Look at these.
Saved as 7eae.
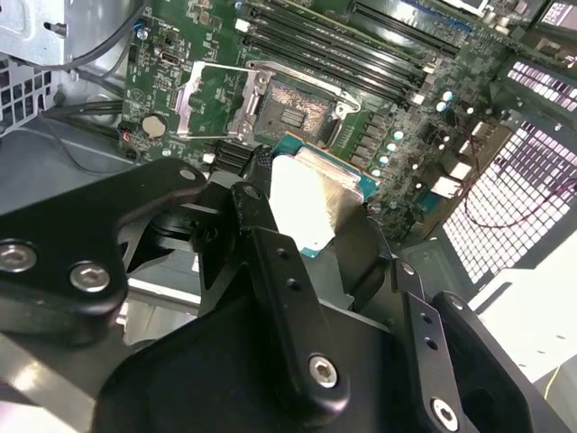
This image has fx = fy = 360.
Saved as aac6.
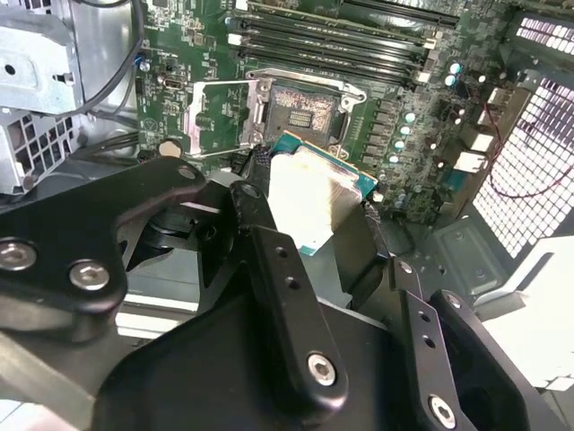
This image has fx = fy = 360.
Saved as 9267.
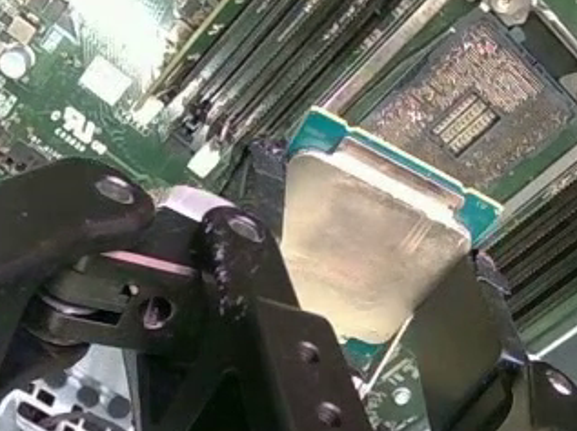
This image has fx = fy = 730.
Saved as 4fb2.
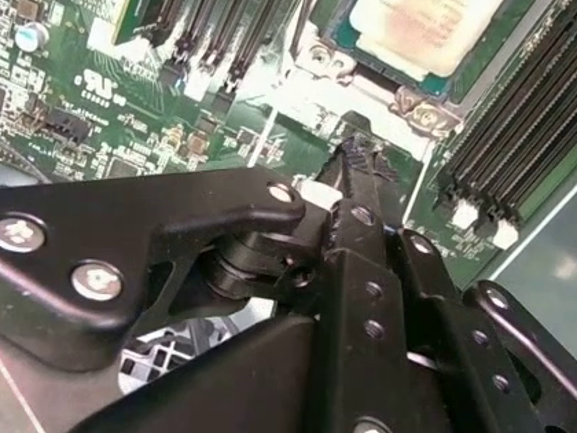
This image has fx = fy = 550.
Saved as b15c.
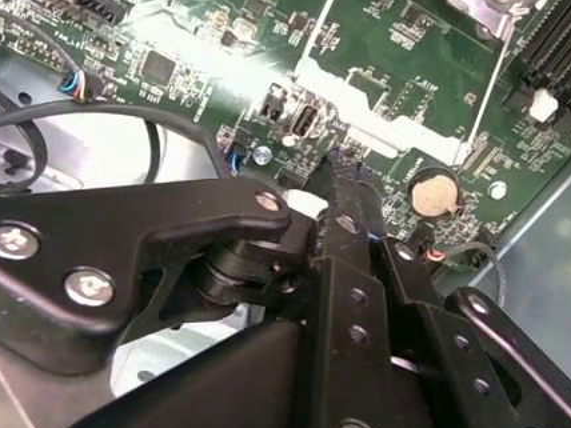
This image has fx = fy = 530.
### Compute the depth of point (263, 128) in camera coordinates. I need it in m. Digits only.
0.216

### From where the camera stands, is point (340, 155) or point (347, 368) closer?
point (347, 368)

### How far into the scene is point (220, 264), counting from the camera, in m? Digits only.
0.109

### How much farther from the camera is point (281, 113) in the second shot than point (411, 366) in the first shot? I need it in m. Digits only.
0.233

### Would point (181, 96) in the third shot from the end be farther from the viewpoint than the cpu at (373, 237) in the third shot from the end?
yes

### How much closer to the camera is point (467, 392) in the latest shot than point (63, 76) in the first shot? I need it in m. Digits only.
0.233

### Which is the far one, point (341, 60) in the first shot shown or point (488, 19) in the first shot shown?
point (341, 60) in the first shot shown

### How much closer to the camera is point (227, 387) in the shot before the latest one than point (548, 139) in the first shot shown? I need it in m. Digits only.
0.179

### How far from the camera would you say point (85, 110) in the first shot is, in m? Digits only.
0.322

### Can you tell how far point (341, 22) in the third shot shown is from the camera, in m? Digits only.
0.222

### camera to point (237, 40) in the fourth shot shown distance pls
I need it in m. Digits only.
0.198

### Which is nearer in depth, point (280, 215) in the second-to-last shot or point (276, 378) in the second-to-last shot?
point (276, 378) in the second-to-last shot

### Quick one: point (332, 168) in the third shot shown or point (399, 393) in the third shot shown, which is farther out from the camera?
point (399, 393) in the third shot shown

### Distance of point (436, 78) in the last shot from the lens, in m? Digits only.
0.199

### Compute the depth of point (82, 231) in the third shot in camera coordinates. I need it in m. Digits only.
0.094

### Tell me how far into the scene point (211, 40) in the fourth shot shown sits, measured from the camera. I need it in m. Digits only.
0.197

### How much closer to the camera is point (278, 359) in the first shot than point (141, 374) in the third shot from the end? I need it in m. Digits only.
0.044

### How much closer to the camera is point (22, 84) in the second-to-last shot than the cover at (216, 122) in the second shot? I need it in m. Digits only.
0.099

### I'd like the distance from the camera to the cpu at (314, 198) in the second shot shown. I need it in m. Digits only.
0.147

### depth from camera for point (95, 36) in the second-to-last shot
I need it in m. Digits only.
0.205

